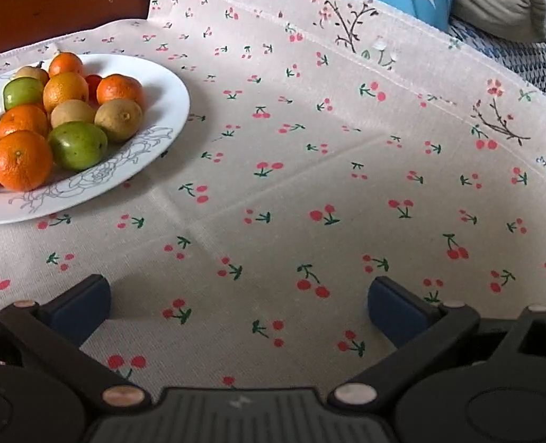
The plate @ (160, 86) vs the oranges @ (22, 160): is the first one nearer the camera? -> Nope
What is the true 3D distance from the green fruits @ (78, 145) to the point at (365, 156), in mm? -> 161
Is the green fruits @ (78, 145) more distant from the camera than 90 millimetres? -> Yep
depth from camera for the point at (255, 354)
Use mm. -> 137
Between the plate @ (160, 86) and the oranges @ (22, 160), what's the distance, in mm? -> 124
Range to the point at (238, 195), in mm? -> 198
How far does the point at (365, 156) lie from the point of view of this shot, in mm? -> 226
